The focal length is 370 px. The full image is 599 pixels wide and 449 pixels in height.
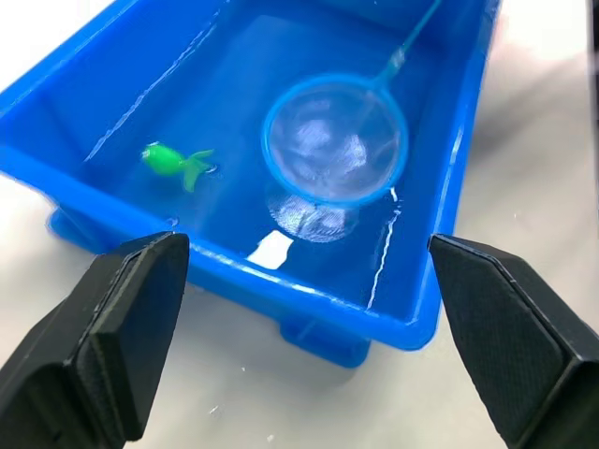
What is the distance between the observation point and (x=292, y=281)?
0.400 ft

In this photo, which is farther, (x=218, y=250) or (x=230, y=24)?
(x=230, y=24)

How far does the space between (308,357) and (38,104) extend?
0.164 meters

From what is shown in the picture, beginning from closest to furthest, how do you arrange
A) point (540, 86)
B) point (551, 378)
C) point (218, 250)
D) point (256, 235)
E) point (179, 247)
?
point (551, 378)
point (179, 247)
point (218, 250)
point (256, 235)
point (540, 86)

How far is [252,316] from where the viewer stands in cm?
18.5

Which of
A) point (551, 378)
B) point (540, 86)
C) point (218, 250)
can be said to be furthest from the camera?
point (540, 86)

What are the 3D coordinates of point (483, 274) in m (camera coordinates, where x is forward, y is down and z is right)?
(0.073, 0.011, 0.037)

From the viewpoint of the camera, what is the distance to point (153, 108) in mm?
218

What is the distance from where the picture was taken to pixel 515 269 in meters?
0.069

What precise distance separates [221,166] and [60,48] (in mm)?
89

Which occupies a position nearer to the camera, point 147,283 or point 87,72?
point 147,283

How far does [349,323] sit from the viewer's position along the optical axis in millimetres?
117

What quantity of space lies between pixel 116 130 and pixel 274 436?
0.177 meters

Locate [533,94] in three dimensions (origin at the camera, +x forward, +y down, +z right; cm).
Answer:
(32.0, -11.2, 20.8)

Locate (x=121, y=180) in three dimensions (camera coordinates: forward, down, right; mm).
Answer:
(200, -23, -96)

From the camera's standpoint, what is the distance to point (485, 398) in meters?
0.072

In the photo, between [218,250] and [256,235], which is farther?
[256,235]

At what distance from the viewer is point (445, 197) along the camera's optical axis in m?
0.148

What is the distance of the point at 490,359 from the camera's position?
0.071 metres

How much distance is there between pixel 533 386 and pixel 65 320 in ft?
0.253

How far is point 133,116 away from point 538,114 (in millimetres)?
318

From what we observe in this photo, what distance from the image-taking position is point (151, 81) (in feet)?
0.705

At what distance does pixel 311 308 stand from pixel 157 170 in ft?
0.400
